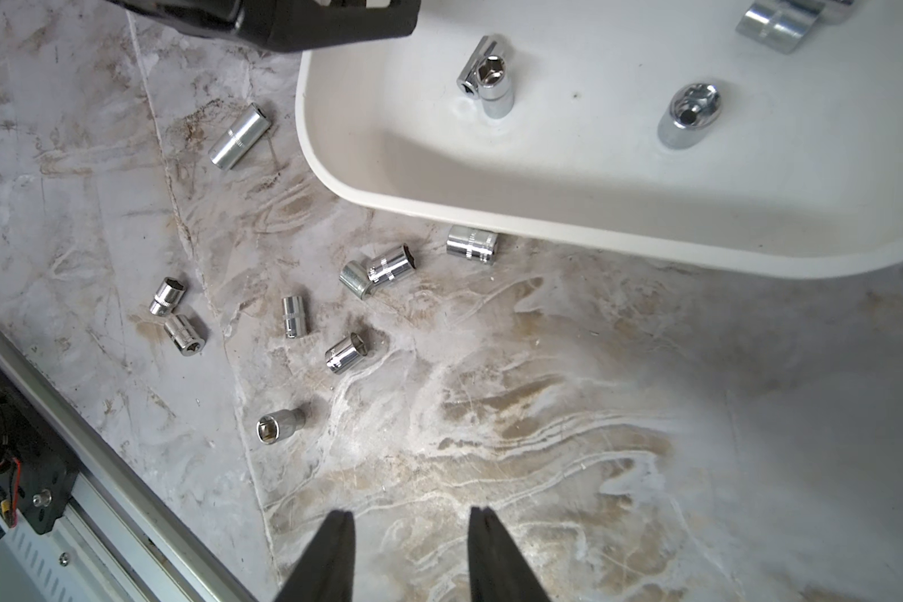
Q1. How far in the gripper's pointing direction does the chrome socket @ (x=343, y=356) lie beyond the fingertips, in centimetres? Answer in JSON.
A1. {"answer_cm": 12.8}

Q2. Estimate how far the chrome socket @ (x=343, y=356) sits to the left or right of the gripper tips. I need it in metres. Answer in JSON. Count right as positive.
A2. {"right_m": -0.043}

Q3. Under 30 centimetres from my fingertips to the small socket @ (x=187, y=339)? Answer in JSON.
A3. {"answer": true}

